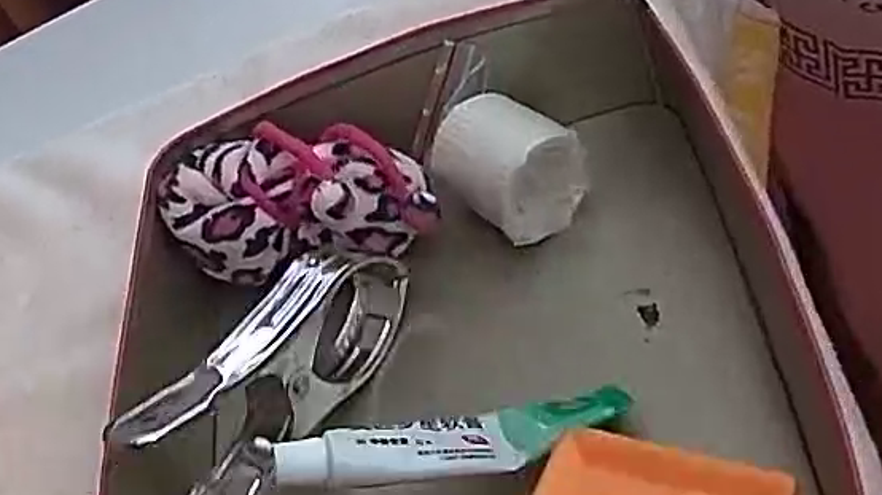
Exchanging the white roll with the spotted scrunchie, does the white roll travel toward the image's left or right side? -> left
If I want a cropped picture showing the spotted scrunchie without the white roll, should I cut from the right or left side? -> right
